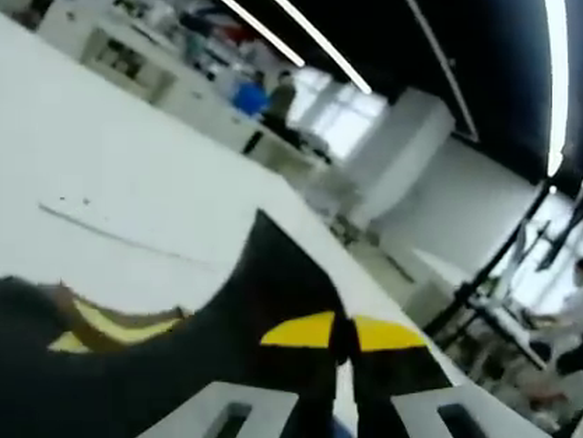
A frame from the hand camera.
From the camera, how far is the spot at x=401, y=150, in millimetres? 3934 millimetres
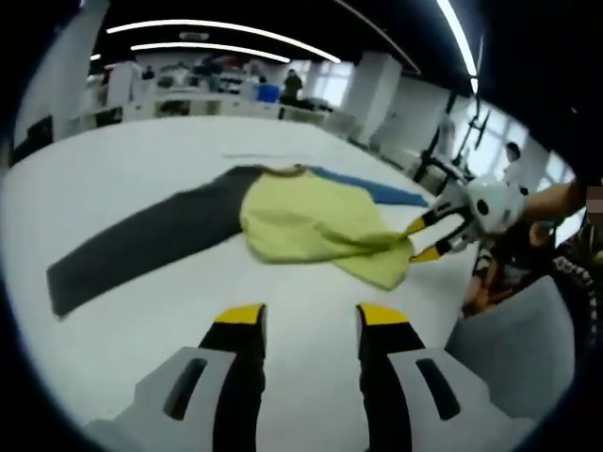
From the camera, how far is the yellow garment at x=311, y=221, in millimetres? 292 millimetres
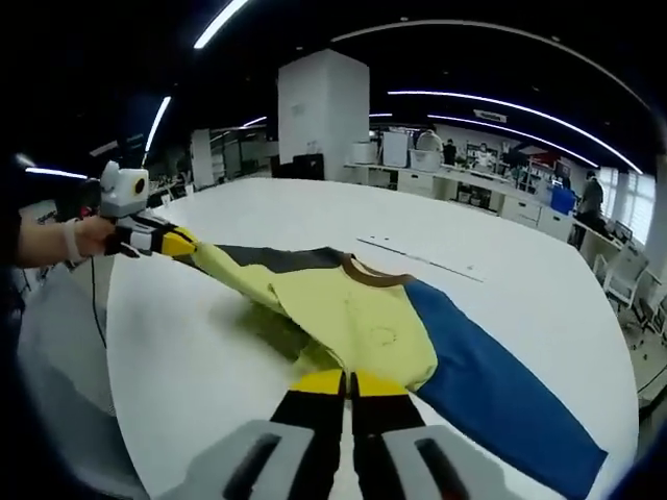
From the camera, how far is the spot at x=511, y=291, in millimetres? 327 millimetres
